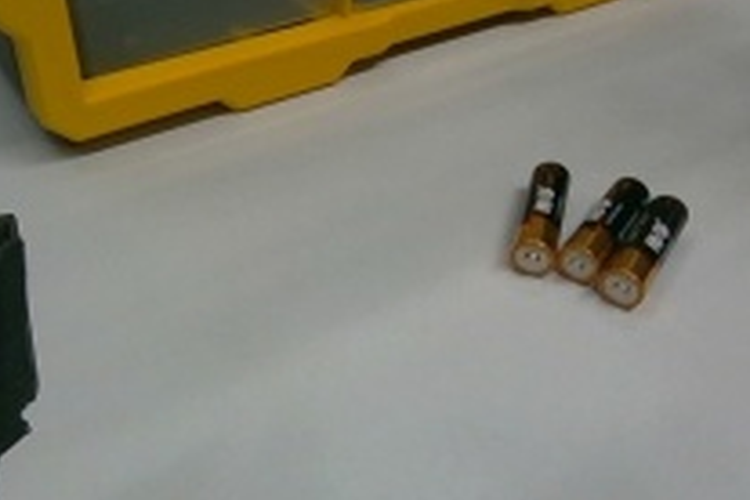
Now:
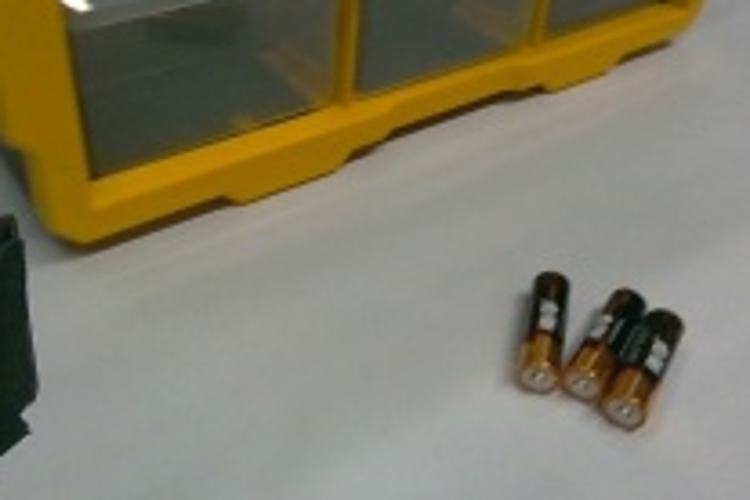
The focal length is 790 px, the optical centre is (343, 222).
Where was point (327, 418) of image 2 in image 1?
[315, 297]
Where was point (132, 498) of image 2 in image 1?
[112, 364]
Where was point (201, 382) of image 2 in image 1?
[188, 264]
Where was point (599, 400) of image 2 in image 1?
[596, 278]
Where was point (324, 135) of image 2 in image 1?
[322, 43]
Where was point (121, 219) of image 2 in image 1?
[115, 117]
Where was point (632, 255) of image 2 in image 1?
[637, 158]
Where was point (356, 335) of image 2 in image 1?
[349, 225]
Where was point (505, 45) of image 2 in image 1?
out of view
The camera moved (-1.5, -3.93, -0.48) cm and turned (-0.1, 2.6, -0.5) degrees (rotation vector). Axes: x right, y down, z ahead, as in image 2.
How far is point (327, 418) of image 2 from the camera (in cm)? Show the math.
In image 1: (315, 297)
Lens distortion: small
With the camera's turn undone = (315, 297) rotated by (0.1, -2.6, 0.5) degrees = (278, 295)
Parallax in y = 295 - 418 = -123 px
Pixels from centre = 295 - 222 = 73 px
Depth = (focal length * move down - pixels from centre * move ahead) / parallax = (790 * (-3.93) - 73 * (-0.48)) / (-123) = (-3104.7 - (-35.04)) / (-123) = -3069.66 / (-123) = 25.0 cm
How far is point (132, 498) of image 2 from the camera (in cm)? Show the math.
In image 1: (112, 364)
Lens distortion: small
With the camera's turn undone = (112, 364) rotated by (0.1, -2.6, 0.5) degrees = (71, 362)
Parallax in y = 362 - 498 = -136 px
Pixels from centre = 362 - 222 = 140 px
Depth = (focal length * move down - pixels from centre * move ahead) / parallax = (790 * (-3.93) - 140 * (-0.48)) / (-136) = (-3104.7 - (-67.2)) / (-136) = -3037.5 / (-136) = 22.3 cm
